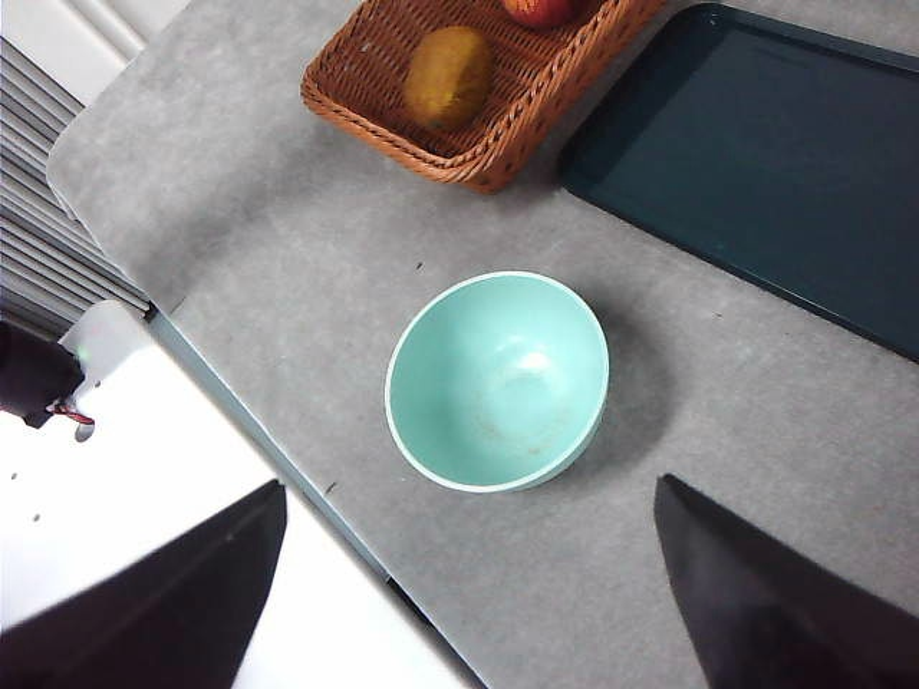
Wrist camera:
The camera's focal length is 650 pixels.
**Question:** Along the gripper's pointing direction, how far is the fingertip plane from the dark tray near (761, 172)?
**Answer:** About 28.2 centimetres.

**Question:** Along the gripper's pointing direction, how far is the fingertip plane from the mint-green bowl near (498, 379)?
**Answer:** About 24.2 centimetres.

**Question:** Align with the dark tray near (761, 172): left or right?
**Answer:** Right.

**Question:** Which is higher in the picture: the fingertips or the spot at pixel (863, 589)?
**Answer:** The fingertips.

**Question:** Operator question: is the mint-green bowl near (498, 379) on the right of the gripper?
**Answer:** Yep.

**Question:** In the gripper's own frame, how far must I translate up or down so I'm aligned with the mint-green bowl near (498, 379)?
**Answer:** Down by 8.6 centimetres.

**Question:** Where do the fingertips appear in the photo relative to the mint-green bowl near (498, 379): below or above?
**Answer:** Below.

